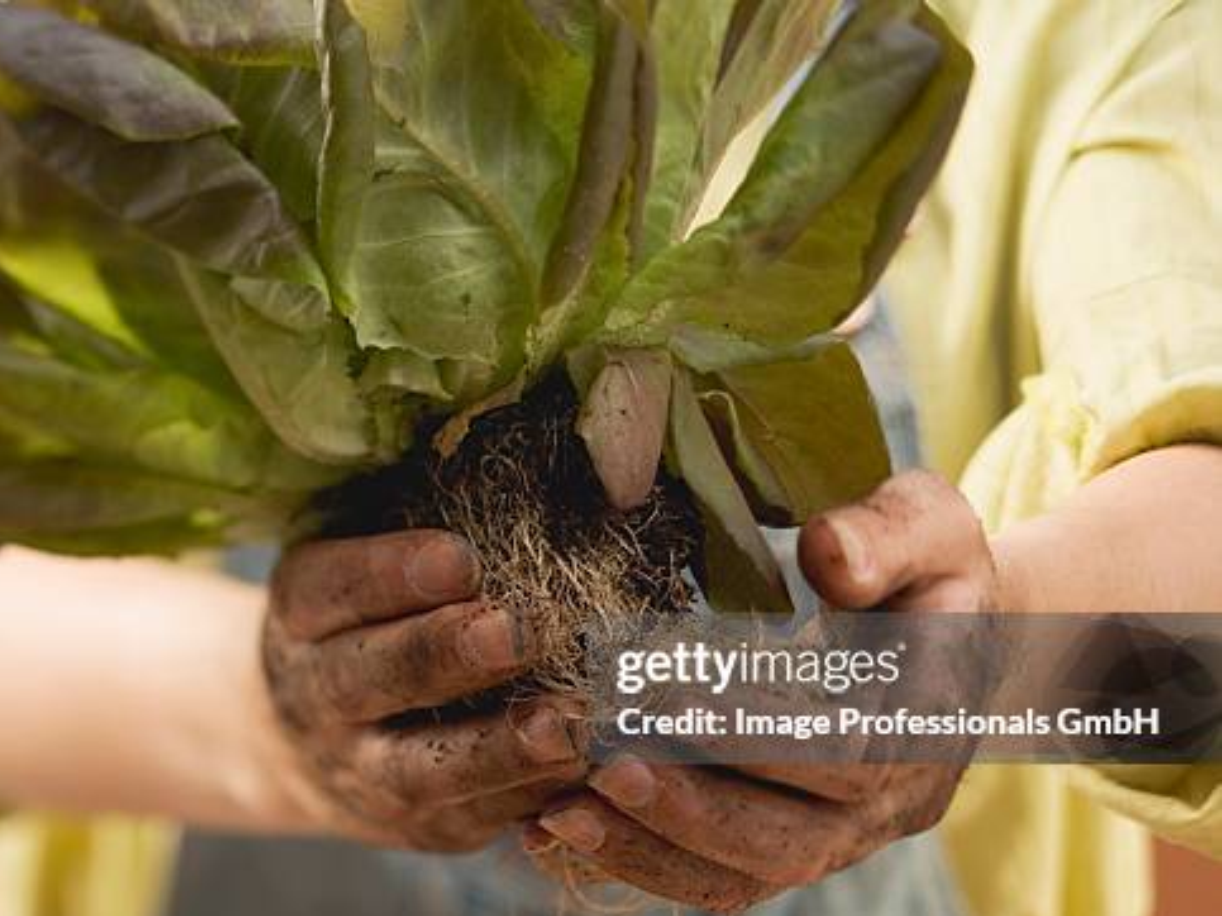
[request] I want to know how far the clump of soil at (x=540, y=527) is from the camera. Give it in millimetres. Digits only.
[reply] 586
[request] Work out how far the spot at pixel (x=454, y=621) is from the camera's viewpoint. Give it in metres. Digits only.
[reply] 0.569
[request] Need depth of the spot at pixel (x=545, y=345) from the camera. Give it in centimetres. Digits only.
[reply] 58.3
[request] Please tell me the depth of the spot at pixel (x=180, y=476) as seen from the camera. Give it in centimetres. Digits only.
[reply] 60.6
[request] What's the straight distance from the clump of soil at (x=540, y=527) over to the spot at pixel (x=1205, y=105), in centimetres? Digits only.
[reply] 21.4
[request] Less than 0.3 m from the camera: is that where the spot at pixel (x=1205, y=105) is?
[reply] no
